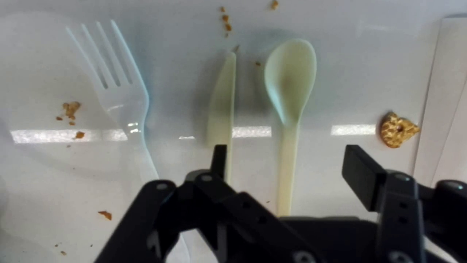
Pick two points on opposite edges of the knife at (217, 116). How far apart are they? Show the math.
True span ≈ 1.7 cm
Edge pixels: (207, 116), (233, 117)
Span in pixels = √((233 − 207)² + (117 − 116)²) = 26 px
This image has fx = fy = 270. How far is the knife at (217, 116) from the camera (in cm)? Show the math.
Distance = focal length × true span ÷ span in pixels = 270 × 1.7 ÷ 26 = 17.7 cm
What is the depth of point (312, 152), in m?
0.205
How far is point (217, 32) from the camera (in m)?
0.160
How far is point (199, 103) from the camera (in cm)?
17.1
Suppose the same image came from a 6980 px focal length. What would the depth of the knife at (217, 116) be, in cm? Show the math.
Distance = focal length × true span ÷ span in pixels = 6980 × 1.7 ÷ 26 = 456.4 cm
